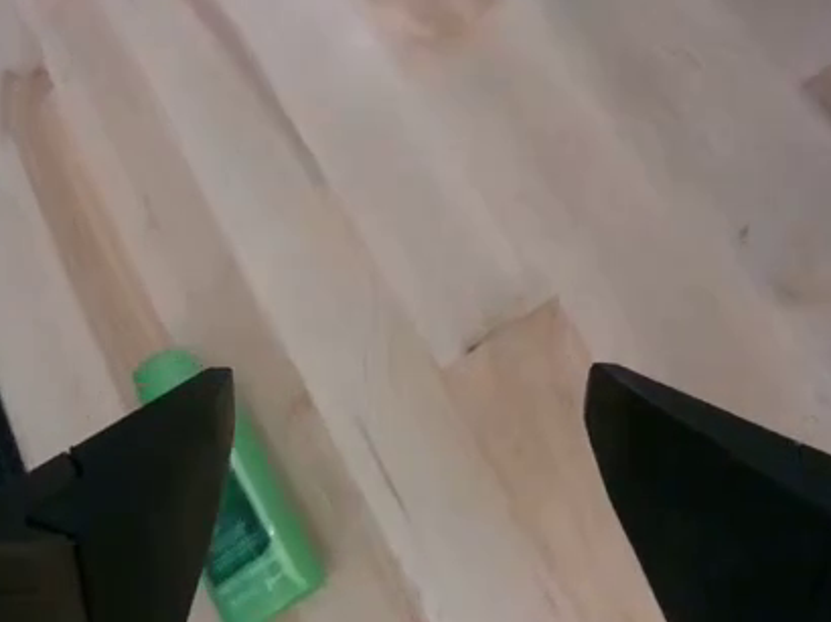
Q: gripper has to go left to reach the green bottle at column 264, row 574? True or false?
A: True.
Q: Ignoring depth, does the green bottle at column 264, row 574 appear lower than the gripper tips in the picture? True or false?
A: True.
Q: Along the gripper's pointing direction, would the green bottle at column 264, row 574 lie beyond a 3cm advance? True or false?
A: True.
